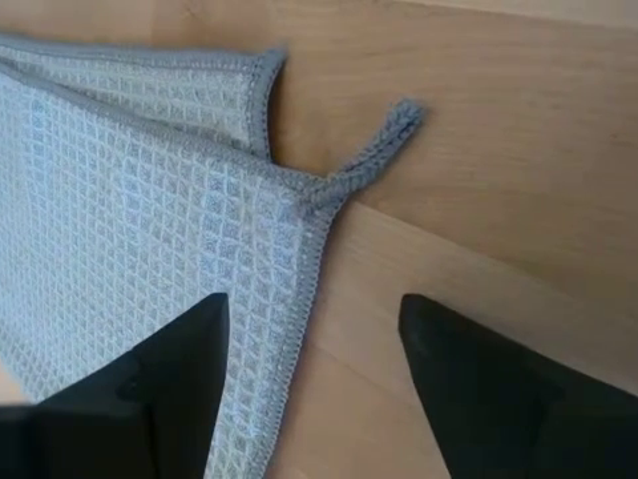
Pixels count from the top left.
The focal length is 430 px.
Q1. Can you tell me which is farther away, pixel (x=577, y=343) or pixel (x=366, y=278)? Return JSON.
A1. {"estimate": "pixel (x=366, y=278)"}

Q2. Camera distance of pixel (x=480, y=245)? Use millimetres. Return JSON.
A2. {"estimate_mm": 104}

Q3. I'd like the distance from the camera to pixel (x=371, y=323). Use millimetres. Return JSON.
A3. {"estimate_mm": 123}

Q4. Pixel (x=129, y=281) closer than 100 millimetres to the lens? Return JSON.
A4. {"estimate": false}

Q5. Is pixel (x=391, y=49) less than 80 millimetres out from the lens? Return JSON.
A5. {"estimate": false}

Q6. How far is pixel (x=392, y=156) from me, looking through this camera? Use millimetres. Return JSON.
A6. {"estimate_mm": 112}

